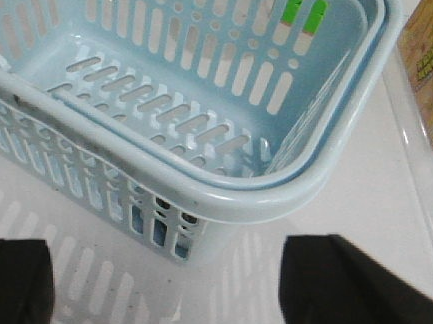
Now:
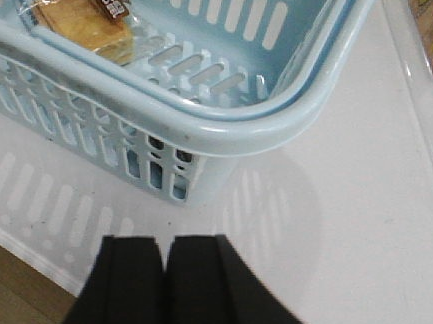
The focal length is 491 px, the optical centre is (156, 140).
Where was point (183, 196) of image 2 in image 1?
[184, 255]
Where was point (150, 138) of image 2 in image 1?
[158, 199]
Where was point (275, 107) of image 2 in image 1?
[281, 179]
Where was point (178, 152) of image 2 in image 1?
[184, 214]
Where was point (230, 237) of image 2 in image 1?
[229, 299]
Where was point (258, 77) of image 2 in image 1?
[262, 140]
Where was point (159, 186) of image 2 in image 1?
[161, 243]
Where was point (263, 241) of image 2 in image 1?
[262, 305]
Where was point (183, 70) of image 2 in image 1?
[190, 129]
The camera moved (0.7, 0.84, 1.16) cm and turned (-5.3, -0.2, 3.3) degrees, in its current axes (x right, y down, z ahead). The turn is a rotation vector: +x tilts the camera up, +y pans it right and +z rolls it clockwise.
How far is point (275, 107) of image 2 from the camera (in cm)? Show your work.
Same point in image 1: (281, 179)
Lens distortion: small
Without the rotation = (281, 179) rotated by (5.3, 0.2, -3.3) degrees = (283, 126)
Shift in y = 126 − 107 = 19 px
Pixels from centre = 126 − 140 = -14 px
Depth = (focal length × move down − pixels from centre × move ahead) ÷ shift = (491 × 0.84 − (-14) × 1.16) ÷ 19 = (412.44 − (-16.24)) ÷ 19 = 428.68 ÷ 19 = 22.6 cm
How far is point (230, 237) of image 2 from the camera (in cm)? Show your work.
Same point in image 1: (229, 299)
Lens distortion: small
Without the rotation = (229, 299) rotated by (5.3, 0.2, -3.3) degrees = (236, 246)
Shift in y = 246 − 237 = 9 px, too small to triangulate
Depth ≈ 39.1 cm
